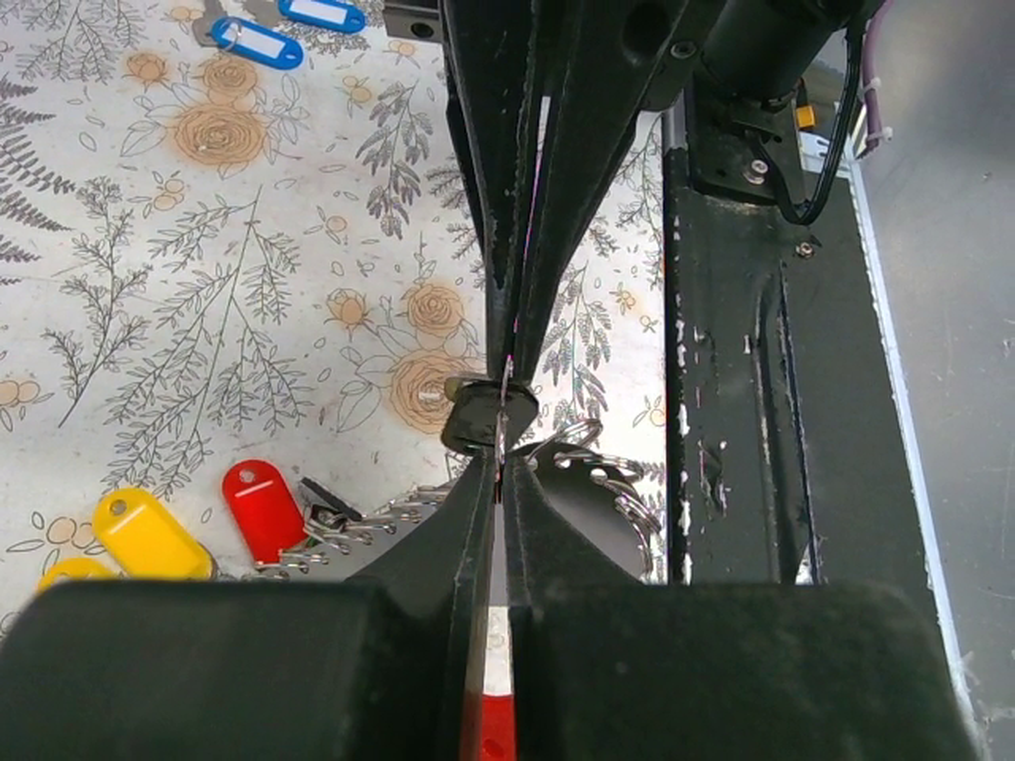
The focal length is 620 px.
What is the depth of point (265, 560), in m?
0.218
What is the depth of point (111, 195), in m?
0.275
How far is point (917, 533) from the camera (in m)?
0.284
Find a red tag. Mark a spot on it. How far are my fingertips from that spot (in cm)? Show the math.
Where the fingertips would meet: pixel (495, 466), depth ≈ 14.9 cm
Red tag: pixel (270, 519), depth ≈ 22.3 cm
Ahead = object depth − fingertip depth = 22.3 − 14.9 = 7.4 cm
Right of the fingertips ≈ -8.4 cm
Down from the fingertips ≈ 2.9 cm
Total distance = √(ahead² + right² + down²) = √(7.4² + (-8.4)² + 2.9²) = 11.6 cm
